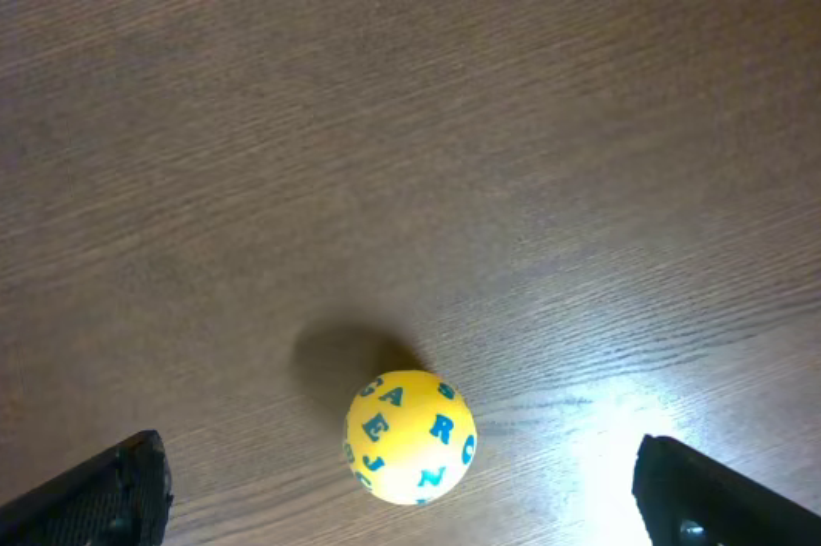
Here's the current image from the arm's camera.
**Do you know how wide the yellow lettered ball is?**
0.063 m

